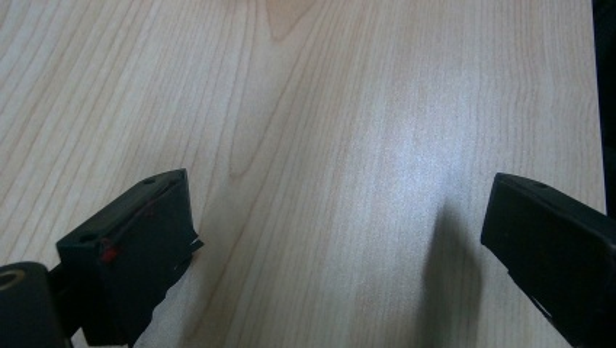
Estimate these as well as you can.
Find how much deeper pixel (317, 57) is than pixel (151, 293) in this image. A rough figure will do.
About 50 millimetres

Where along the depth axis is pixel (150, 47), counting from the camera? A rough figure will do.
About 124 millimetres

Measure pixel (317, 57) to pixel (71, 112), straight line. A rough figure will do.
About 94 millimetres

If I'm looking through this camera, how far away is pixel (71, 112)? A rough figure will do.
About 115 millimetres

Could you estimate how far pixel (435, 21) is from the camera? A rough figure will do.
About 130 millimetres

At what distance from the camera does pixel (268, 28) appear? A rough figure will do.
About 127 millimetres

What is the distance between the camera and pixel (422, 16)? A rough figure will do.
About 131 millimetres

